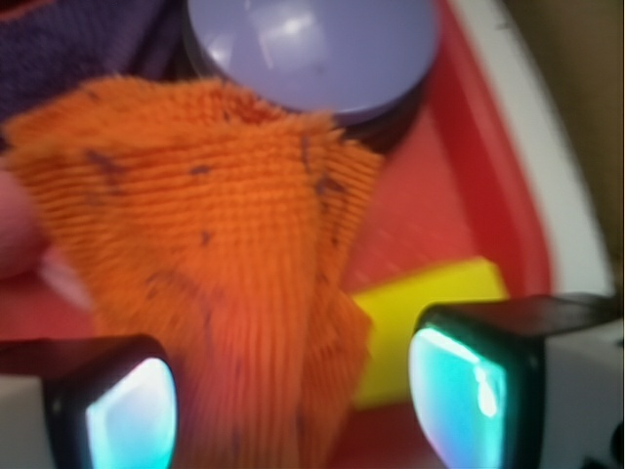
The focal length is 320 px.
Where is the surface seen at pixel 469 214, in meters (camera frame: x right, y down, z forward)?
(0.064, -0.009, 0.118)

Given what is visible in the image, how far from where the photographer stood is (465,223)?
0.390 feet

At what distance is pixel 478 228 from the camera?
0.379 feet

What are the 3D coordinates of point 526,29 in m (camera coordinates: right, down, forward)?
(0.109, -0.099, 0.138)

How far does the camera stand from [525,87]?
13.4 centimetres

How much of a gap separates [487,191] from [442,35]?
0.059 meters

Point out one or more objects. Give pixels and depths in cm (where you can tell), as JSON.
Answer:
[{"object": "orange rag", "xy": [214, 234]}, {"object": "yellow square", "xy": [410, 300], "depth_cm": 9.5}]

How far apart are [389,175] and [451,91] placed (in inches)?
1.49

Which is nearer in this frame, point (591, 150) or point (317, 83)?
point (317, 83)

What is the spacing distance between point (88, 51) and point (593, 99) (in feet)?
0.637

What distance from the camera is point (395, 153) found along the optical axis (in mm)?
120

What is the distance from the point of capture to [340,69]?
0.293 feet

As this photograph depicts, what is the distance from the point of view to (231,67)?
0.086m

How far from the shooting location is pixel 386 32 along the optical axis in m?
0.093

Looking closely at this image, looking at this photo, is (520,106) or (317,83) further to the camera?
(520,106)

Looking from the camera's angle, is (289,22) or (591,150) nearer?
(289,22)

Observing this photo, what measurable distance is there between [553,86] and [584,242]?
0.071 meters

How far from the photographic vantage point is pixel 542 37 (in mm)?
134
